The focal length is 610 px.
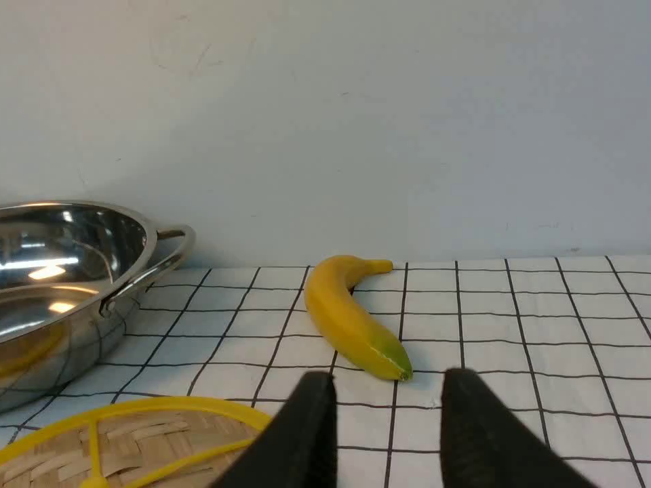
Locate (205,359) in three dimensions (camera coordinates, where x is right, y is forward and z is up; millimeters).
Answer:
(-90, 466, -87)

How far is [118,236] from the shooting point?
0.552 metres

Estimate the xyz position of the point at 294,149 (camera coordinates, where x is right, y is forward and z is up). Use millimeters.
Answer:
(-27, 549, 84)

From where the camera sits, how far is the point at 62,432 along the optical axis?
381 mm

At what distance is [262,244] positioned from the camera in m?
0.592

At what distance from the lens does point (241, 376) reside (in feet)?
1.445

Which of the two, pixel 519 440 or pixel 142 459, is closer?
pixel 519 440

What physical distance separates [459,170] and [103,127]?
31.5 centimetres

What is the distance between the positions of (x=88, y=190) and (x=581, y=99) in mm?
442

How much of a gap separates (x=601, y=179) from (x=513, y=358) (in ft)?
0.655

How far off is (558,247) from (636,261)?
0.068 metres

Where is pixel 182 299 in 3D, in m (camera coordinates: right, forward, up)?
(-0.124, 0.548, -0.049)

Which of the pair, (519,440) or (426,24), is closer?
(519,440)

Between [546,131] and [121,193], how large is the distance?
1.260 ft

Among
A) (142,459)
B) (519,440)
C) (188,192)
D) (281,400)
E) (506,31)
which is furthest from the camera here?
(188,192)

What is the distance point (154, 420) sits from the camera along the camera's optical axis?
379 mm

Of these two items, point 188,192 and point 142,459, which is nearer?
point 142,459

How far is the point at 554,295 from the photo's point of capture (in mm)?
499

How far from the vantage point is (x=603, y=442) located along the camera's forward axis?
0.348 m

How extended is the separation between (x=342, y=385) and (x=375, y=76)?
10.10 inches

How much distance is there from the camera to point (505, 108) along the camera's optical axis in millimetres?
509

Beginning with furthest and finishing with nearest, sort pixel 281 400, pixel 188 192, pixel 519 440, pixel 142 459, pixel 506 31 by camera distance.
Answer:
pixel 188 192 > pixel 506 31 > pixel 281 400 > pixel 142 459 > pixel 519 440

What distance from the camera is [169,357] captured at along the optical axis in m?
0.473
